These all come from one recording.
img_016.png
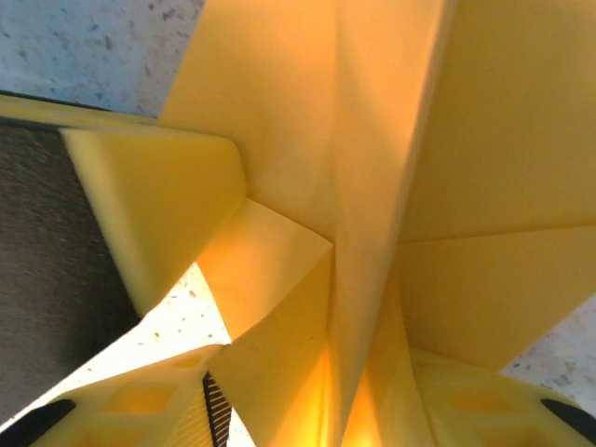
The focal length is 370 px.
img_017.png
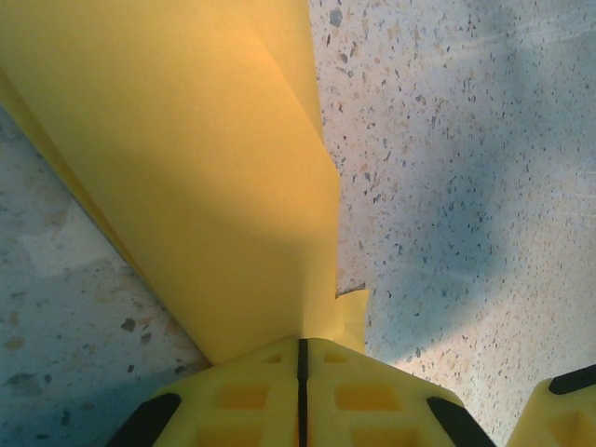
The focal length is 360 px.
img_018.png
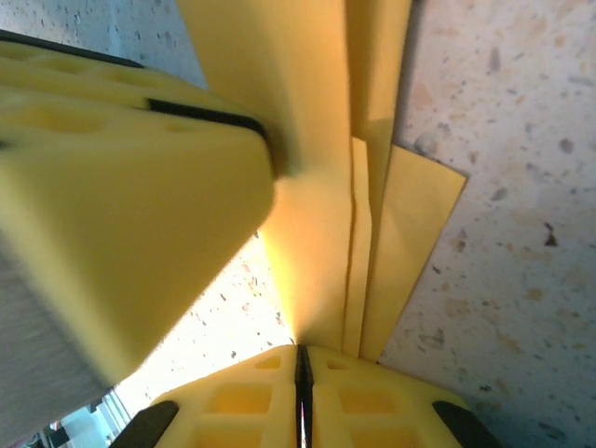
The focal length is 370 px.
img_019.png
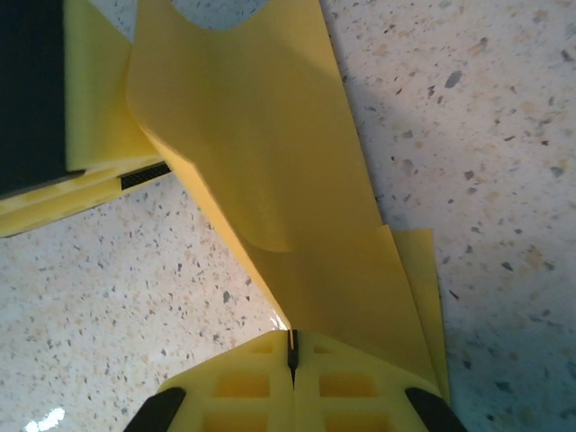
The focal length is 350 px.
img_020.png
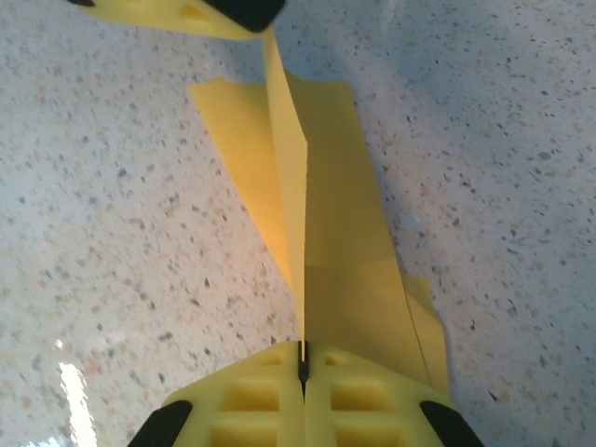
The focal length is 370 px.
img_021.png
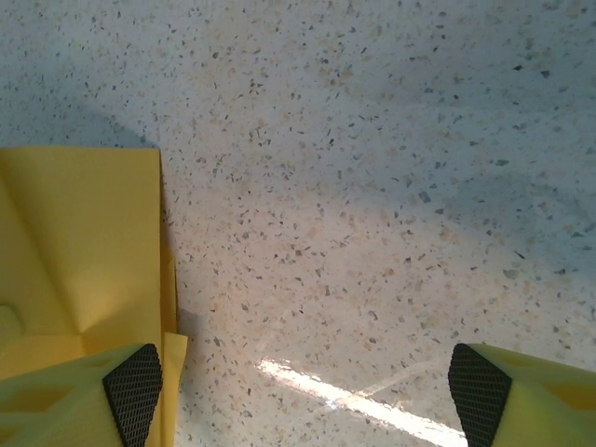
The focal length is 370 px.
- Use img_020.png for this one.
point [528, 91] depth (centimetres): 17.1
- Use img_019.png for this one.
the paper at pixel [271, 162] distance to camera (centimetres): 12.1
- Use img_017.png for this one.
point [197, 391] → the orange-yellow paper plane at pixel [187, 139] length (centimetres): 4.4
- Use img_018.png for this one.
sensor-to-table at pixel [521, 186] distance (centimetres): 5.0
